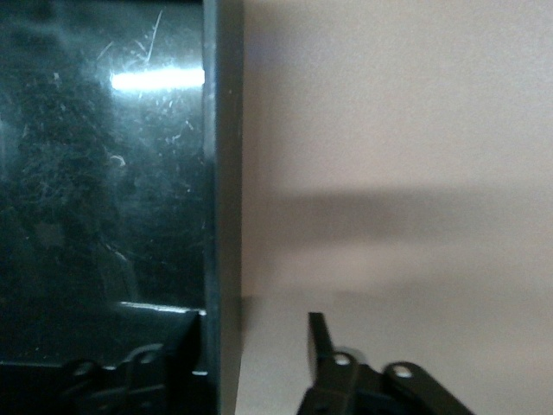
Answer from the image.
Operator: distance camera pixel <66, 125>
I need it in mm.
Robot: approx. 188 mm
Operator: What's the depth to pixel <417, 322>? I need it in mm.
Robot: approx. 197 mm
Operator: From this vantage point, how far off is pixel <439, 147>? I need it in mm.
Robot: approx. 183 mm
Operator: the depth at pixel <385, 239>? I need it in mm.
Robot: approx. 190 mm
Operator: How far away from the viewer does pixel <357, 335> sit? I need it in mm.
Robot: approx. 202 mm
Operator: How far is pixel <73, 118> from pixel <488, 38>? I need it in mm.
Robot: approx. 228 mm
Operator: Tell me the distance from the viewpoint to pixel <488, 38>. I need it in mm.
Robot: approx. 172 mm
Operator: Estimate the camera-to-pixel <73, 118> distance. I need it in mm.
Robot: approx. 187 mm
